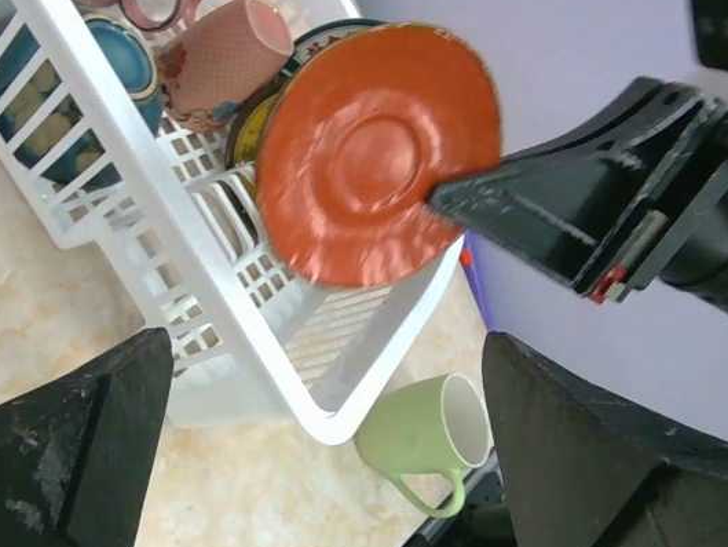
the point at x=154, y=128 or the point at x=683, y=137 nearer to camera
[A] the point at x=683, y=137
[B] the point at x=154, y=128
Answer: [A]
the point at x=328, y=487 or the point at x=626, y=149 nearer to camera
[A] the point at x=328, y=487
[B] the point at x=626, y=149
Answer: [B]
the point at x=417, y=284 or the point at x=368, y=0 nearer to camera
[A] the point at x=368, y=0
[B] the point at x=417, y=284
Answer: [B]
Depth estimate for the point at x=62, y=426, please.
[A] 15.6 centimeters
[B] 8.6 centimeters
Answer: [B]
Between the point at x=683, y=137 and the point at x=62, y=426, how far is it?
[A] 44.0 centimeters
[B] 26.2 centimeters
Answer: [B]
